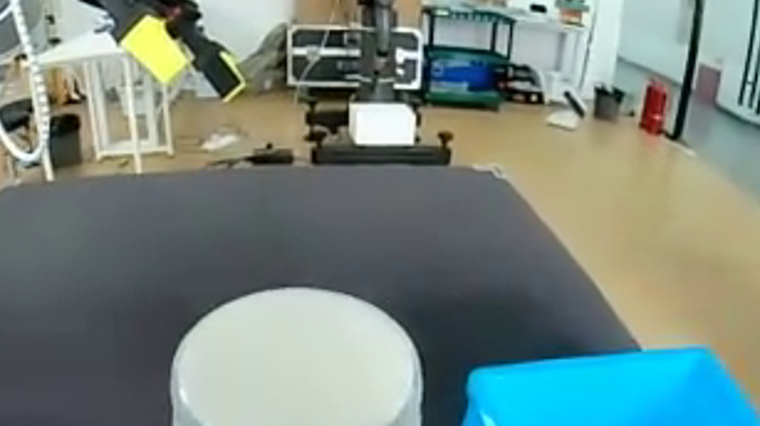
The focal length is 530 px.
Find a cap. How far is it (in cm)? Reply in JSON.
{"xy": [295, 380], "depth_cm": 7.6}
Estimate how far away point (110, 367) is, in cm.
35.2
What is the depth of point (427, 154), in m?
2.396
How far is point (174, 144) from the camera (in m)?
2.843
